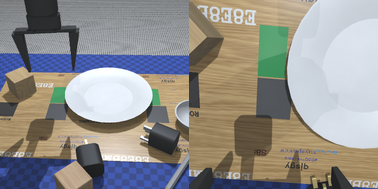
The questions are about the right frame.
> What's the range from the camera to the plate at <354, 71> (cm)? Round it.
~22 cm
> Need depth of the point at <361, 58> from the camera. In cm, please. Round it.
~21 cm
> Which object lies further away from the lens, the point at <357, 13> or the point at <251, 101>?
the point at <251, 101>
